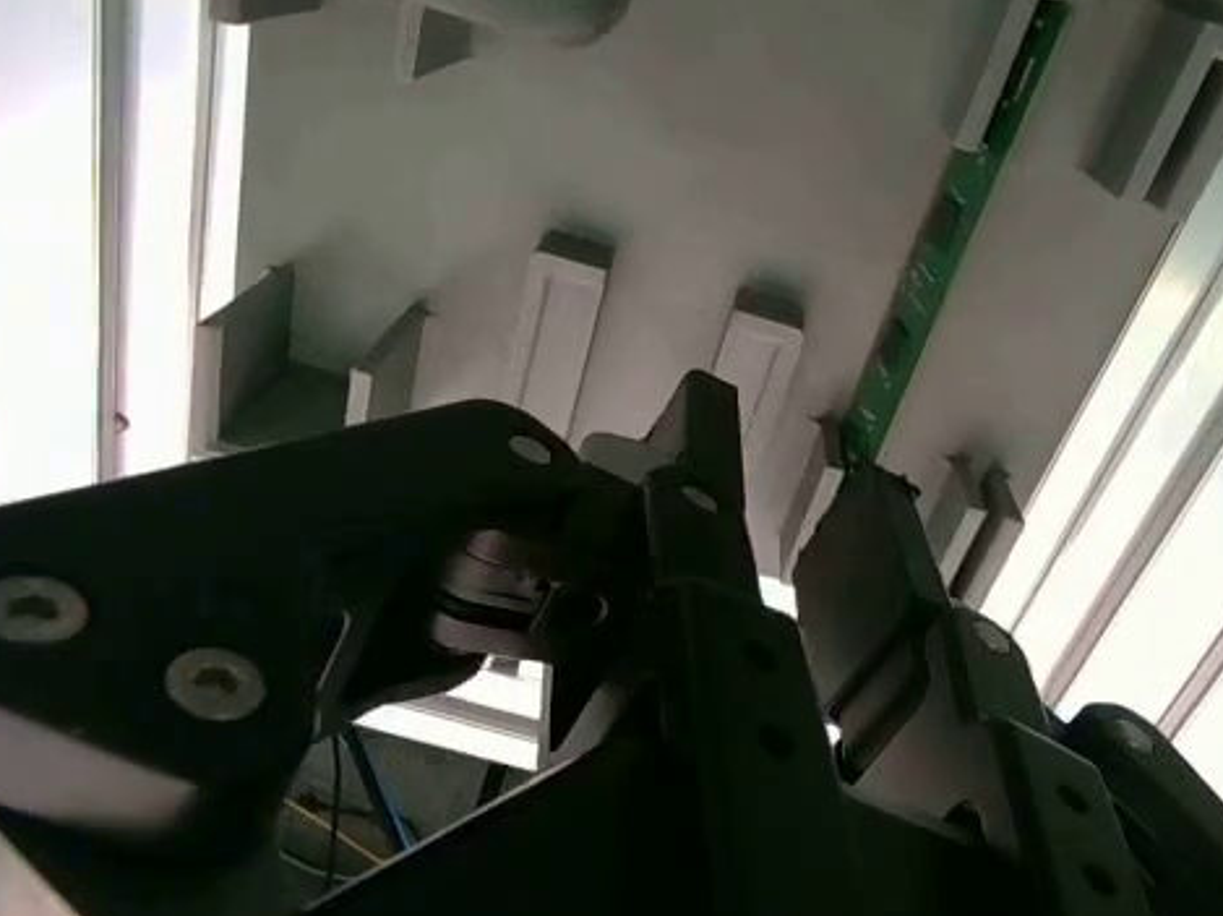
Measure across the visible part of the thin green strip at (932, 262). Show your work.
True size ≈ 10.6 cm
Endpoints: (847, 460), (1047, 0)
Size in pixels = √((1047 - 847)² + (460 - 0)²) = 502 px
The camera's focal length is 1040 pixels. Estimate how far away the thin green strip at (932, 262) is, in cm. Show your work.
Distance from the camera = focal length × true size / size in pixels = 1040 × 10.6 / 502 = 22.0 cm
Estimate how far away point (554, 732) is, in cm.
10.9
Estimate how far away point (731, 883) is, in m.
0.069
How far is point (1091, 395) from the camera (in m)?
0.262
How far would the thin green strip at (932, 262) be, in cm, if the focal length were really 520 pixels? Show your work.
Distance from the camera = focal length × true size / size in pixels = 520 × 10.6 / 502 = 11.0 cm
